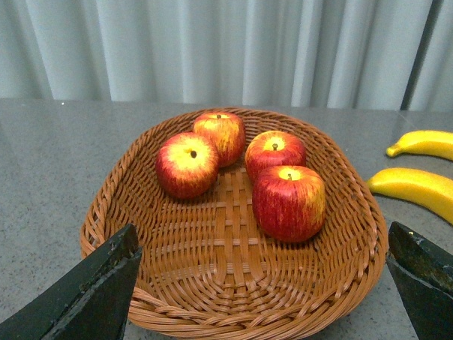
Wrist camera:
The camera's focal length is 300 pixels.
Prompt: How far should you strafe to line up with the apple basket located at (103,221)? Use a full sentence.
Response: Relative to the jaws, the side-to-side position of the apple basket located at (103,221) is 10.6 cm left.

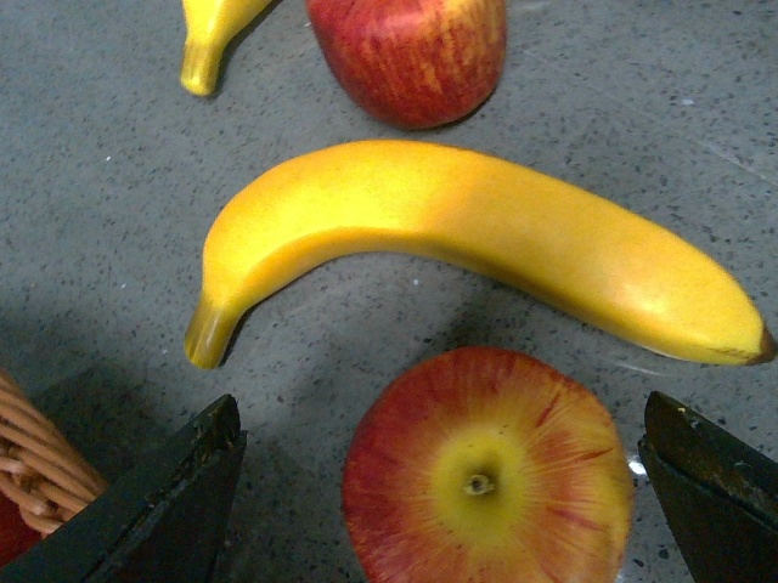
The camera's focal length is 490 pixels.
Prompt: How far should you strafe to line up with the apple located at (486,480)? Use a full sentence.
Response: Relative to the jaws, the side-to-side position of the apple located at (486,480) is 1.2 cm right.

